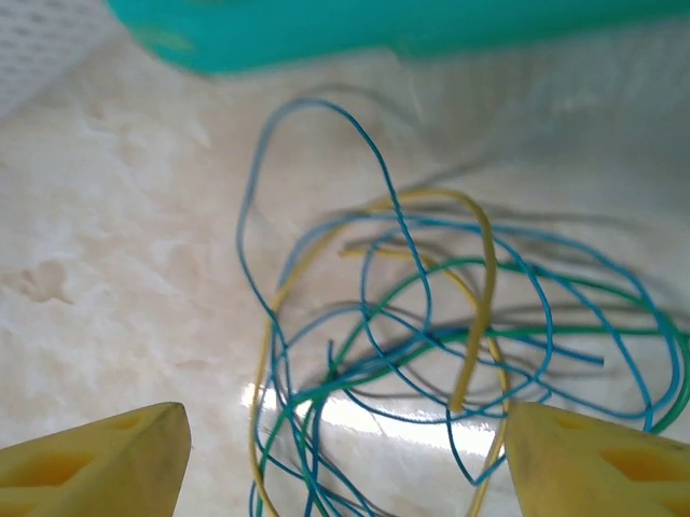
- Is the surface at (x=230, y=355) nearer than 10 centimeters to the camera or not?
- no
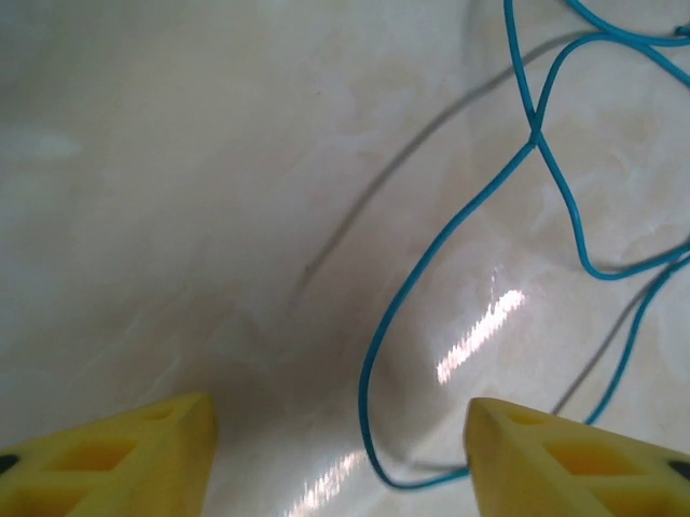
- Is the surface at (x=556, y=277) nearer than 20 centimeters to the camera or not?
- yes
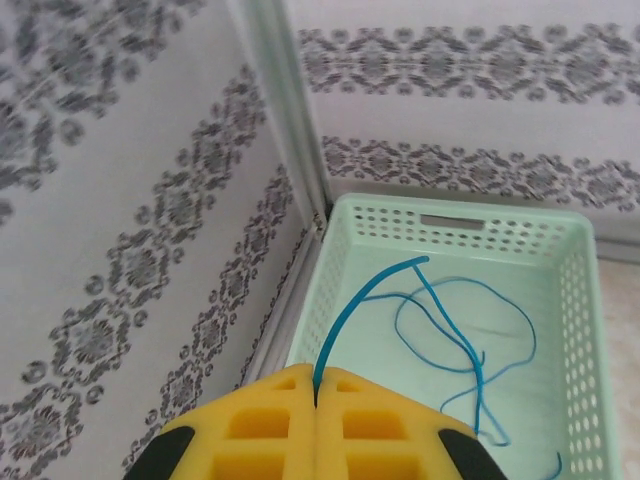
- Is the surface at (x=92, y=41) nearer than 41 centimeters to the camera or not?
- yes
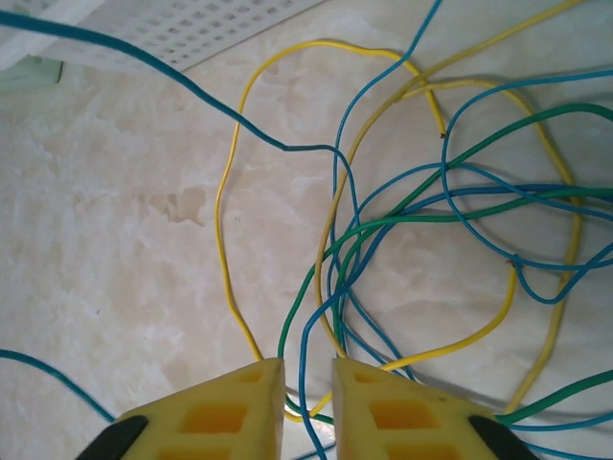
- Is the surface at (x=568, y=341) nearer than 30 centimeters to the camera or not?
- yes
